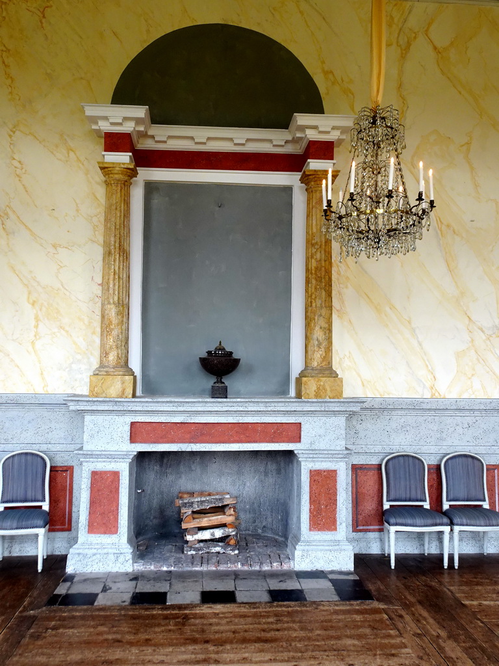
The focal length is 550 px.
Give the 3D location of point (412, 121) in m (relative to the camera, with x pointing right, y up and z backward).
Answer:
(1.58, 2.04, -5.30)

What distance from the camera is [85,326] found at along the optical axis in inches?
197

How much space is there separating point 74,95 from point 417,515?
4.78 meters

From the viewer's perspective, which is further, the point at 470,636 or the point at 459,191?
the point at 459,191

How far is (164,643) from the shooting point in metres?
3.29

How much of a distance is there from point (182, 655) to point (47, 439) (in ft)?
7.77

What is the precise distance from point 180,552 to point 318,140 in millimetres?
3749

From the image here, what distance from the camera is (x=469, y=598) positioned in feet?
13.0

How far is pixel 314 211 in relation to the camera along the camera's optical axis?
4.90 meters

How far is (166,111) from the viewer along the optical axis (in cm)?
509

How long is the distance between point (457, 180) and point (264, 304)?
7.27 feet

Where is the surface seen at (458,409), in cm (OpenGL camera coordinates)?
(193, -71, -509)

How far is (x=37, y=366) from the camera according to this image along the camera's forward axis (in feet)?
16.2

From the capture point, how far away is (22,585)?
4.11 m

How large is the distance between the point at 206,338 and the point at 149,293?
0.67 metres

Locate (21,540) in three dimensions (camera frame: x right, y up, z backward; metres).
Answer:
(-1.96, -1.79, -4.74)

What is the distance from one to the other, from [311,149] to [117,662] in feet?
13.4

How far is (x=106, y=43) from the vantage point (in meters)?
5.08

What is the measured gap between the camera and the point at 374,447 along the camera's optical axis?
5035 millimetres

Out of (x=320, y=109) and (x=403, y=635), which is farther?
(x=320, y=109)

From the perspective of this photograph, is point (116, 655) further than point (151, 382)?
No
